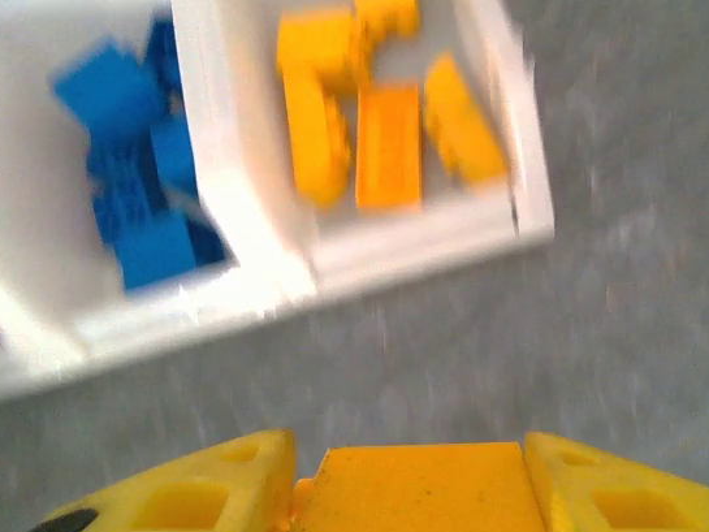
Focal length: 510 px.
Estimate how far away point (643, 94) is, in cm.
24.9
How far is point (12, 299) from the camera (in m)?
0.22
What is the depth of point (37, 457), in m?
0.28
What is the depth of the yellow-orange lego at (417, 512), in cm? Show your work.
Physical size ≈ 3.8 cm
Opposite edges: (293, 512), (541, 512)
Size in pixels = 541 − 293 = 248 px
Depth = focal length × physical size / size in pixels = 510 × 3.8 / 248 = 7.8 cm
